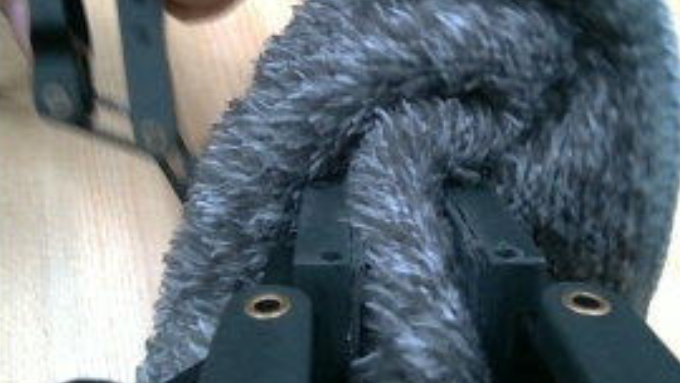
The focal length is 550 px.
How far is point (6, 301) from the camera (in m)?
0.20
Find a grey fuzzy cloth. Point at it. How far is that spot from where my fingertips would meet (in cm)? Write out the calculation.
Where the fingertips would meet: pixel (389, 218), depth ≈ 11.2 cm
Grey fuzzy cloth: pixel (472, 64), depth ≈ 8.8 cm
Ahead = object depth - fingertip depth = 8.8 - 11.2 = -2.4 cm
Right of the fingertips ≈ 1.1 cm
Down from the fingertips ≈ -2.7 cm
Distance = sqrt(ahead^2 + right^2 + down^2) = sqrt((-2.4)^2 + 1.1^2 + (-2.7)^2) = 3.8 cm
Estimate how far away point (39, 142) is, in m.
0.26
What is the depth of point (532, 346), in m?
0.07
